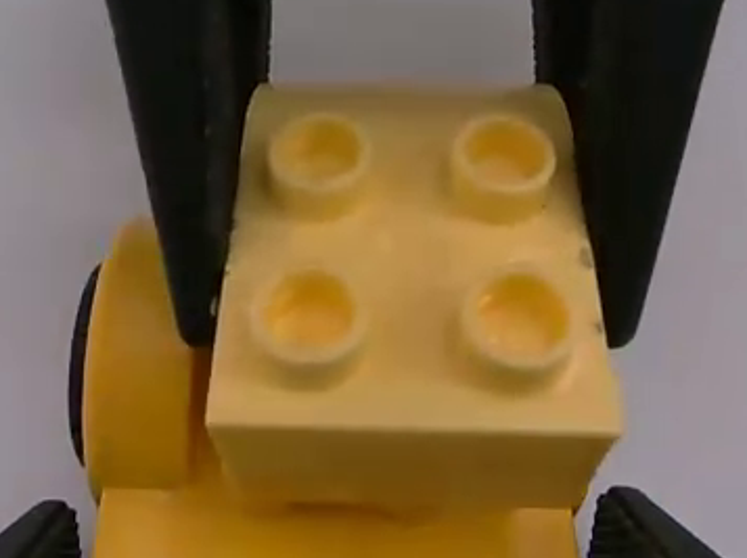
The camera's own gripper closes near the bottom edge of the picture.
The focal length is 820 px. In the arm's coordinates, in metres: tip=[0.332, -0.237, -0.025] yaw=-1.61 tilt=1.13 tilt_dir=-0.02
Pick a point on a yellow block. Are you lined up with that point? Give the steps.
Yellow block: at (413, 270)
Going straight down, the gripper lands at: (335, 542)
Error right in the image ≈ 0.009 m
Error up in the image ≈ 0.012 m
Image right, in the arm's axes = (cos(yaw), sin(yaw)) = (cos(-1.61), sin(-1.61)) = (-0.039, -0.999)
Image up, in the arm's axes = (-sin(yaw), cos(yaw)) = (0.999, -0.039)
Move = error right × image right + error up × image up = 0.009 × (-0.039, -0.999) + 0.012 × (0.999, -0.039) = (0.012, -0.009) m
New position = tip + move = (0.332, -0.237) + (0.012, -0.009) = (0.344, -0.246) m
Distance to move = √(0.012² + (-0.009)²) = 0.015 m
Lined up (within 0.02 m)? 0.015 < 0.02, so yes
